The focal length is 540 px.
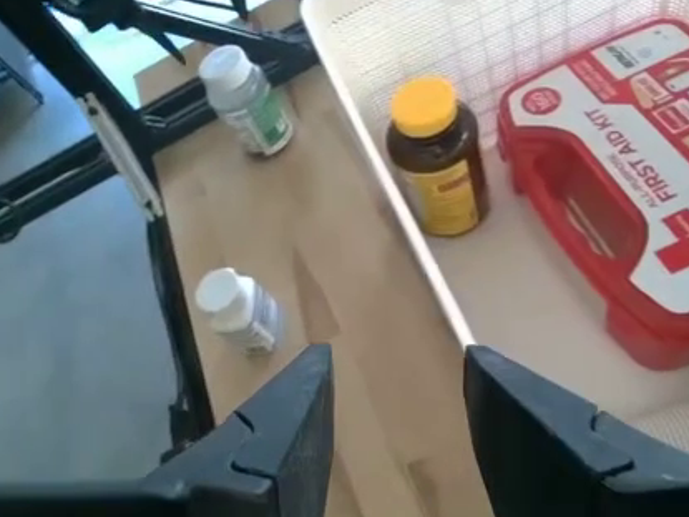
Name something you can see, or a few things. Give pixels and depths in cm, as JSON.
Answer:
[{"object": "yellow cap", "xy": [424, 105], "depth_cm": 38.8}, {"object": "red first-aid case", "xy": [678, 170], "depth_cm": 35.3}]

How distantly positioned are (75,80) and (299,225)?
0.292 metres

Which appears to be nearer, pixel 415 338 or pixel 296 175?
pixel 415 338

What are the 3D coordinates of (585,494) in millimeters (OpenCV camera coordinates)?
(27, 27, 60)

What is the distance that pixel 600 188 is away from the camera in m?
0.374

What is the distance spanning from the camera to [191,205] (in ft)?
2.024

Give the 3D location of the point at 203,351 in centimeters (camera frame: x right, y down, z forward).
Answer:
(-13.3, 8.8, 51.0)

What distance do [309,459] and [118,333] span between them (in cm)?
172.7

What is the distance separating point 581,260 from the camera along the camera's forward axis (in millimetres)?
362

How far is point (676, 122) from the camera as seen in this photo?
1.220 ft

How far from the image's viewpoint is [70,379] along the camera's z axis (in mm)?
1619

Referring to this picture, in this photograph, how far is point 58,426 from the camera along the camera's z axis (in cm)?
154.6

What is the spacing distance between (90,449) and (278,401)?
163.2cm

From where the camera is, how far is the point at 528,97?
425 millimetres

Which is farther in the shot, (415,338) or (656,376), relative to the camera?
(415,338)

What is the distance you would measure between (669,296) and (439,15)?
25.2 centimetres

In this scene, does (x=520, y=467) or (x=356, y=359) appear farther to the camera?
(x=356, y=359)

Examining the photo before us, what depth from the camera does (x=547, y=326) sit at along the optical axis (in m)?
0.410
